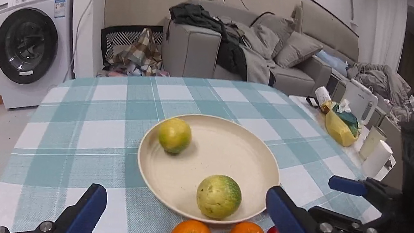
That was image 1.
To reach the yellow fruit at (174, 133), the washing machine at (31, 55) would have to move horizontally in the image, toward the right.
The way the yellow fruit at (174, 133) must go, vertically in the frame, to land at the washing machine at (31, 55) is up.
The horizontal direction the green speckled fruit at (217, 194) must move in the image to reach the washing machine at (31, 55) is left.
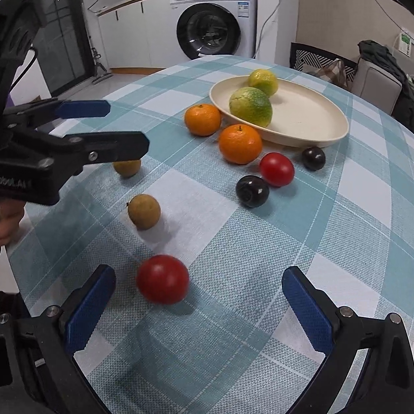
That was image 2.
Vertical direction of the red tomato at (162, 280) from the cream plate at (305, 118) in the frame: down
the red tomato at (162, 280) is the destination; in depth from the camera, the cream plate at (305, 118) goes closer
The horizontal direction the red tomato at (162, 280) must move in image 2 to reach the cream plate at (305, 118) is right.
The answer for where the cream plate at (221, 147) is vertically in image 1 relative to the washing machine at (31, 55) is down.
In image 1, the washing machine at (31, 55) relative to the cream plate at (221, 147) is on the left.
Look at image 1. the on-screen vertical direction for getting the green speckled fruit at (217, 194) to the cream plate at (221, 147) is up
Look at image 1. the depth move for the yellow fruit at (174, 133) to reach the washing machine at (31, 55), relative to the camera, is farther
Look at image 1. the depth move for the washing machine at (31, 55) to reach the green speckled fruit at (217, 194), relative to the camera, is closer
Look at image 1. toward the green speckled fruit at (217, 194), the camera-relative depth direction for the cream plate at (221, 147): closer
